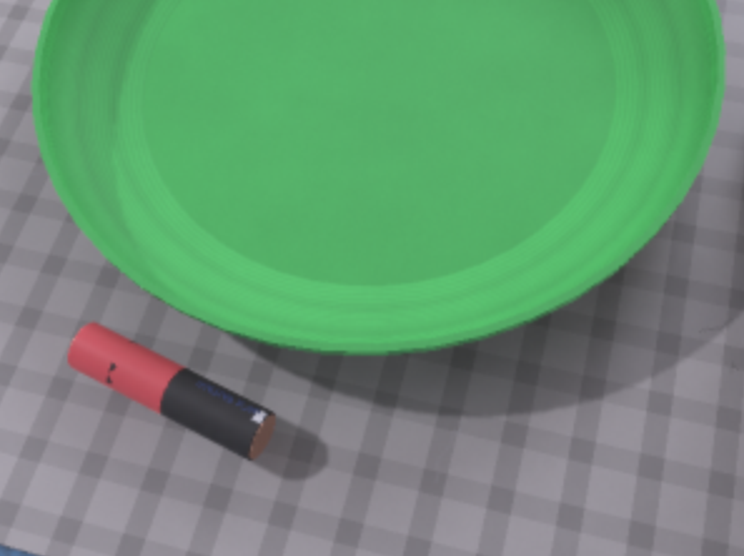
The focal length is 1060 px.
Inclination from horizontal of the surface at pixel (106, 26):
29°
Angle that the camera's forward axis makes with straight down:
27°
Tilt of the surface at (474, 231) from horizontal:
0°
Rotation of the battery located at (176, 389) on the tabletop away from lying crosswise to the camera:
28°
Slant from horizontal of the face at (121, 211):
30°
